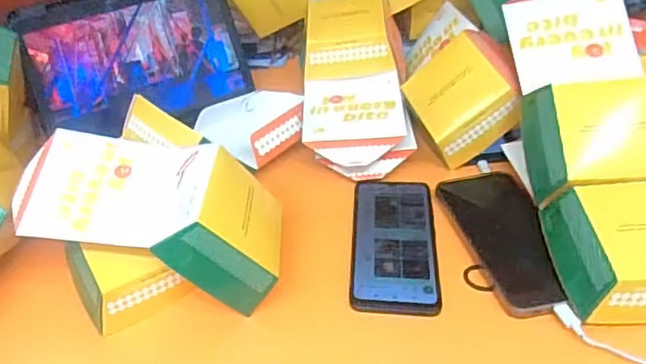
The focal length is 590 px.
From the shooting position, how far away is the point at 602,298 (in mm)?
465

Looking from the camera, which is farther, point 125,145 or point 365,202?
point 365,202

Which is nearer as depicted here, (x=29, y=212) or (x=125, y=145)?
(x=29, y=212)

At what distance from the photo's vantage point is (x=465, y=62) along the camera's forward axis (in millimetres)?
625

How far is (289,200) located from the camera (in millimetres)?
590

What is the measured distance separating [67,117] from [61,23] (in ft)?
0.348

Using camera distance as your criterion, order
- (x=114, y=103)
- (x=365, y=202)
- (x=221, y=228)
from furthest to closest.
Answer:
(x=114, y=103), (x=365, y=202), (x=221, y=228)

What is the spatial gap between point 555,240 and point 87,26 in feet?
1.757

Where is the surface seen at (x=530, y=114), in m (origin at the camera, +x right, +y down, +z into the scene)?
(0.189, -0.062, 0.562)

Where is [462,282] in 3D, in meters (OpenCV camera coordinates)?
(0.117, 0.085, 0.517)

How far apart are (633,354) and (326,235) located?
25.5 cm

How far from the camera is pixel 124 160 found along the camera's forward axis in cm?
49.7

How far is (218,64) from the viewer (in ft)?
2.380

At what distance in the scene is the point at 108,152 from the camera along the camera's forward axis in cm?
49.8

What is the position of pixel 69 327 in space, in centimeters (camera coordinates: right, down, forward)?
(-21.5, 12.4, 48.5)

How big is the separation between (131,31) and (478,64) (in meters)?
0.393

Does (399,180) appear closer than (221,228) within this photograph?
No

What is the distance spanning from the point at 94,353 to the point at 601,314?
1.321ft

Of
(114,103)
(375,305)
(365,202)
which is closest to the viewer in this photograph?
(375,305)

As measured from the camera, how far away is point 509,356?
48.7cm

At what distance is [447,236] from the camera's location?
1.841 feet

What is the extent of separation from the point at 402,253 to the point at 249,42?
43.7 centimetres

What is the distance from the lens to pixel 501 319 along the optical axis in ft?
1.620
